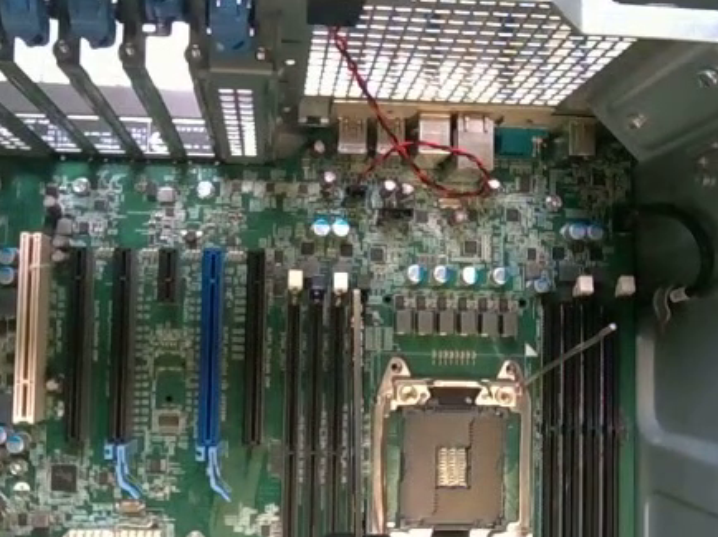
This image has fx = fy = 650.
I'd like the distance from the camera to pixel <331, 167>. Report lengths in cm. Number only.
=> 32.1
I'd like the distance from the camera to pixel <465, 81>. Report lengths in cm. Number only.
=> 27.1
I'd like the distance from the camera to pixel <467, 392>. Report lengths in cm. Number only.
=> 31.7
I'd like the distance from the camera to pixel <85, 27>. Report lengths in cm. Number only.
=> 19.2
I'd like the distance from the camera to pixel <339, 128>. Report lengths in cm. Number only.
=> 30.7
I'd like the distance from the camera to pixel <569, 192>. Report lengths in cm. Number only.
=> 33.7
